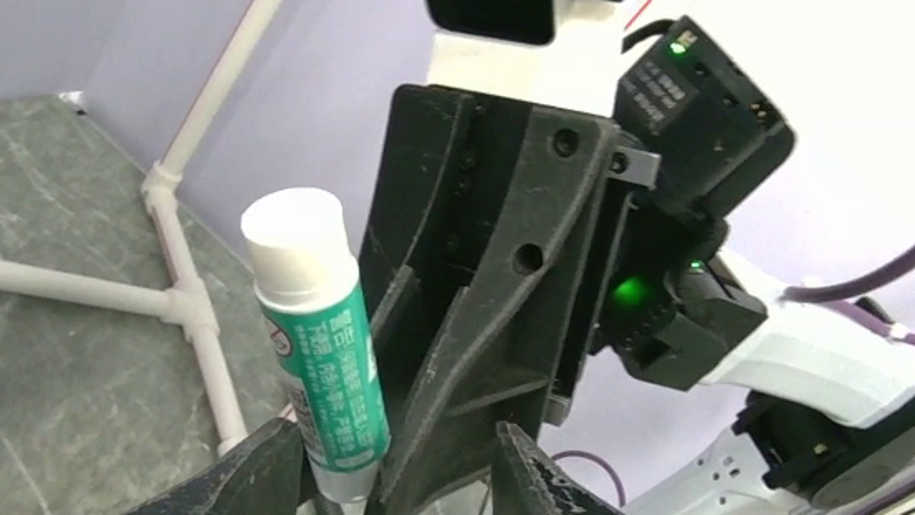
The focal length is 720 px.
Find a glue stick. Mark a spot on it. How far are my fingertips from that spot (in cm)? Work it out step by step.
Where the fingertips would meet: pixel (395, 433), depth ≈ 14.9 cm
Glue stick: pixel (321, 361), depth ≈ 13.5 cm
Ahead = object depth − fingertip depth = 13.5 − 14.9 = -1.4 cm
Right of the fingertips ≈ -1.3 cm
Down from the fingertips ≈ -1.5 cm
Distance = √(ahead² + right² + down²) = √((-1.4)² + (-1.3)² + (-1.5)²) = 2.4 cm
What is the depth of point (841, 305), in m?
0.42
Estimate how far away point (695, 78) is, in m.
0.26
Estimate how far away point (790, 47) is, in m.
0.71
